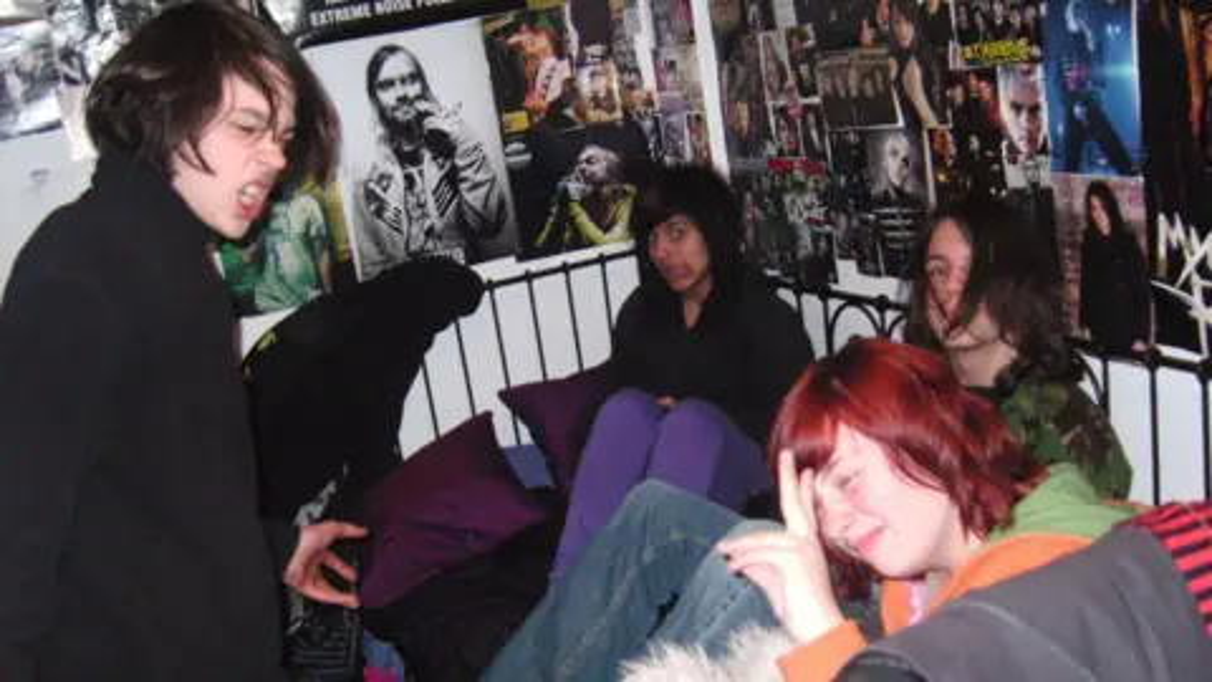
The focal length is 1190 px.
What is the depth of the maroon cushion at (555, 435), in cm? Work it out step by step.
Edges: (500, 391), (566, 496)
Real size ≈ 28.3 cm
Size in pixels = √((566 - 500)² + (496 - 391)²) = 124 px
Distance = focal length · real size / size in pixels = 1190 · 28.3 / 124 = 271.6 cm
